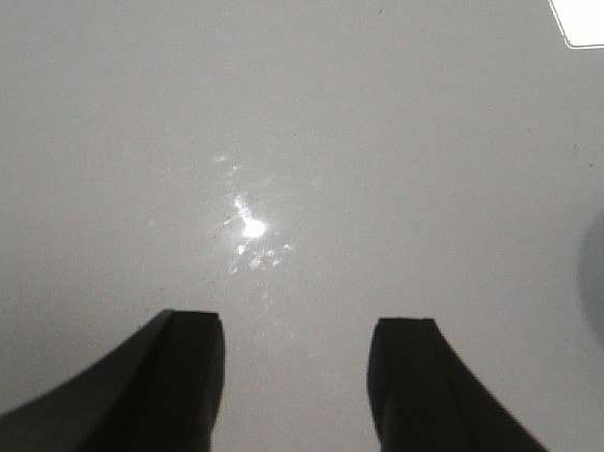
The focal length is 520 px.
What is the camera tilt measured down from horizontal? 61 deg
